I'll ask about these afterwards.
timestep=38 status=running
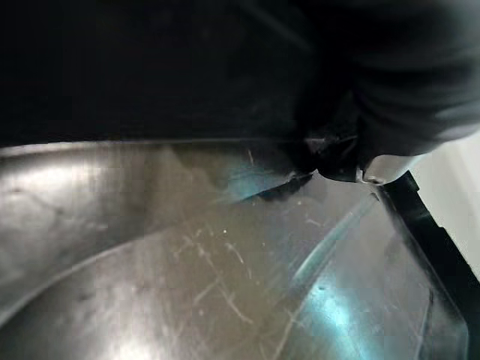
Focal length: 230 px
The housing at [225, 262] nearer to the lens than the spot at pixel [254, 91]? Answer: No
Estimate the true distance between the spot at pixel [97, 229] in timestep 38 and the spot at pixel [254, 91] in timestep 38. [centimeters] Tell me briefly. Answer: The distance is about 7 centimeters.
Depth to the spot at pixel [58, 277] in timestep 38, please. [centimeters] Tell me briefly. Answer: About 7 centimeters from the camera.
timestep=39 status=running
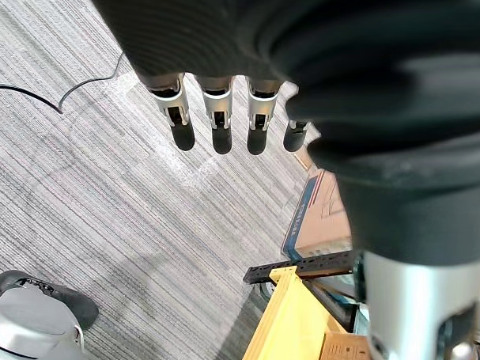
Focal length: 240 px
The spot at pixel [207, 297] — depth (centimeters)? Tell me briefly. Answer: It's 64 centimeters away.
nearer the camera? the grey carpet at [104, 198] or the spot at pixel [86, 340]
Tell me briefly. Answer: The spot at pixel [86, 340] is in front.
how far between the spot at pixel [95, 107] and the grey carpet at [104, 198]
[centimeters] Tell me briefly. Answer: The distance is about 25 centimeters.
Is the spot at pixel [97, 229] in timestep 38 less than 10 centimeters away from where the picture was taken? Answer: Yes
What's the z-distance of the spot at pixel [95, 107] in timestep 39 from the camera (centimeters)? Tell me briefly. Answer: 66 centimeters from the camera.
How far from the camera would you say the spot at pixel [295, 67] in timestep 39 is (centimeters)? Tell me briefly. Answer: Roughly 6 centimeters.
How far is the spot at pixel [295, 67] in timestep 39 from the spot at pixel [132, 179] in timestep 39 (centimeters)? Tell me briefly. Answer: Somewhere around 66 centimeters.
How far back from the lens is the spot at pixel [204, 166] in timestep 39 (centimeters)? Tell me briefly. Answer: Depth: 79 centimeters.
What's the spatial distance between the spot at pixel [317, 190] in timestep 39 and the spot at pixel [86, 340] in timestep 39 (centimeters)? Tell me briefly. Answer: I'd say 85 centimeters.
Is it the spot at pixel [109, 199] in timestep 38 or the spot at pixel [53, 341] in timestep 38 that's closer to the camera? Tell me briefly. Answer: The spot at pixel [53, 341] in timestep 38, it seems.
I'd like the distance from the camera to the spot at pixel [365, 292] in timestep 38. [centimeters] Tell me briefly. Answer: It's roughly 14 centimeters from the lens.
